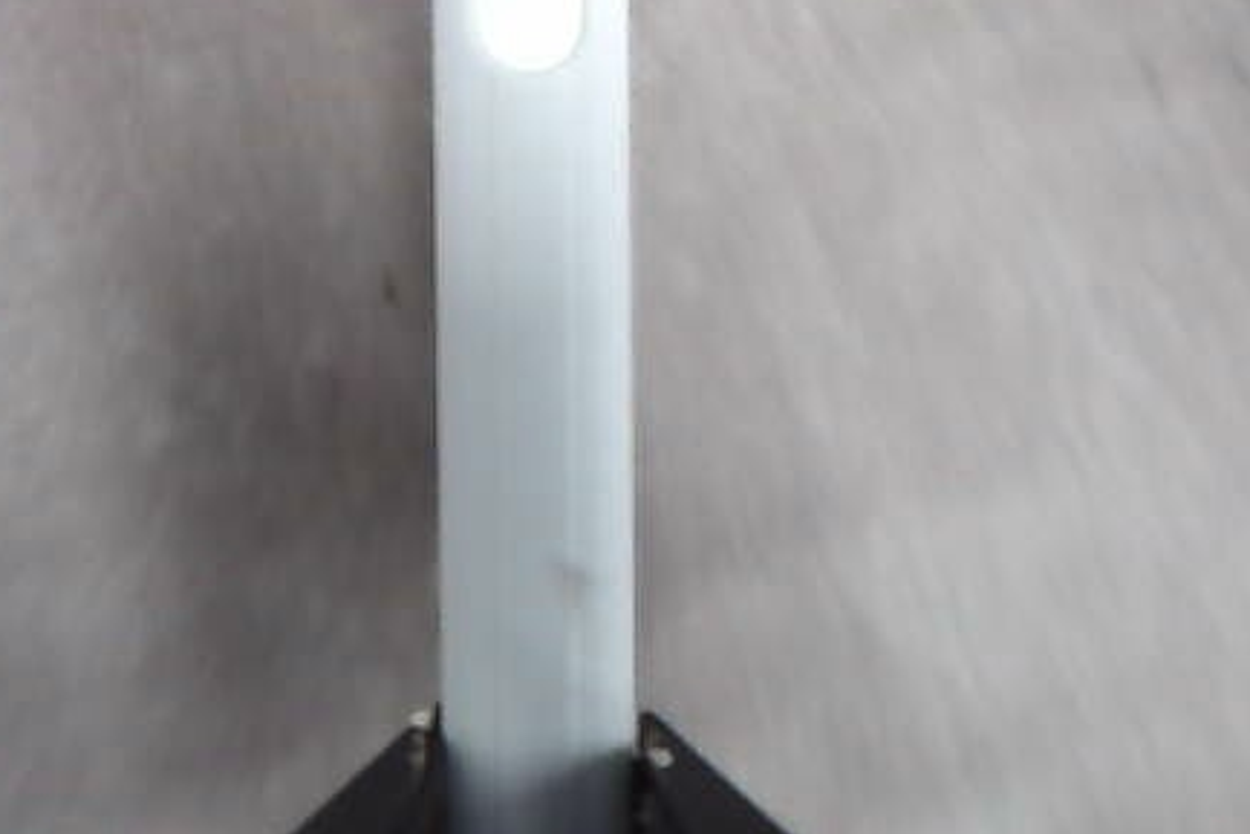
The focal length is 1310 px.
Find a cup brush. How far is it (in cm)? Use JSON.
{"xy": [529, 379], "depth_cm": 11.4}
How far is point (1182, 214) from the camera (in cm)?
30.9
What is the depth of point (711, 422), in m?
0.28
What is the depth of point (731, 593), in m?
0.27
